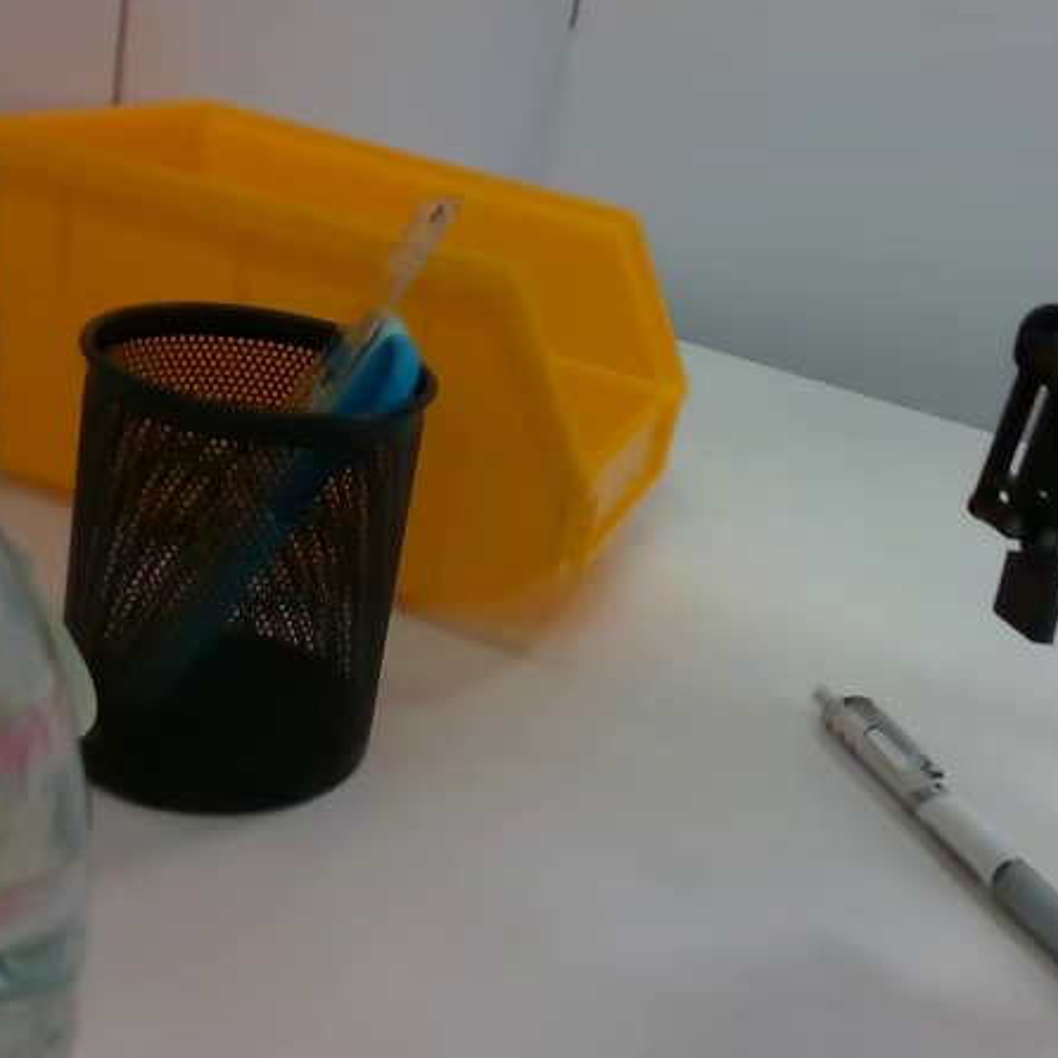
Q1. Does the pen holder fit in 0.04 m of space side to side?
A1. no

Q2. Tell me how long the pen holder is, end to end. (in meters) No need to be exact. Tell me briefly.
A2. That's around 0.13 m.

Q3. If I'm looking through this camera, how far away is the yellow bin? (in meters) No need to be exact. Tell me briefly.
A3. Looks like 0.42 m.

